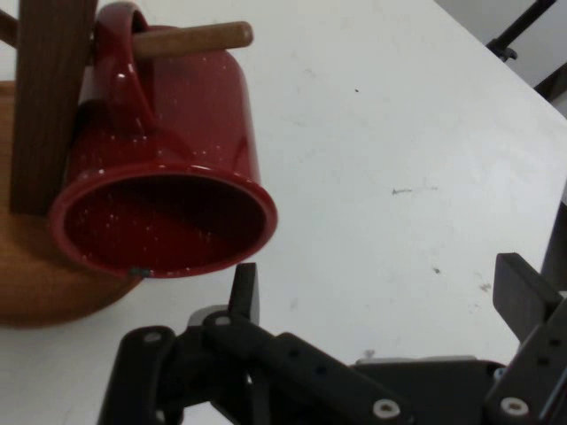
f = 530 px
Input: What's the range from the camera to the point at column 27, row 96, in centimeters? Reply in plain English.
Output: The point at column 27, row 96 has a depth from the camera of 20.3 centimeters.
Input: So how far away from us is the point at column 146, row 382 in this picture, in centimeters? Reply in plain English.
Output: The point at column 146, row 382 sits 11.2 centimeters from the camera.
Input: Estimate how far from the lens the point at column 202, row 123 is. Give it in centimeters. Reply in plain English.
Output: The point at column 202, row 123 lies at roughly 22.4 centimeters from the camera.
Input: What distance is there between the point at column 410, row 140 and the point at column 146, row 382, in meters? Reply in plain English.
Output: A string stretched from the point at column 410, row 140 to the point at column 146, row 382 would measure 0.410 meters.
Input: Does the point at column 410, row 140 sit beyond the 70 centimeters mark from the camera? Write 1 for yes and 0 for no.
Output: 0
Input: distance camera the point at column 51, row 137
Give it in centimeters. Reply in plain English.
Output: The range from the camera to the point at column 51, row 137 is 22.5 centimeters.
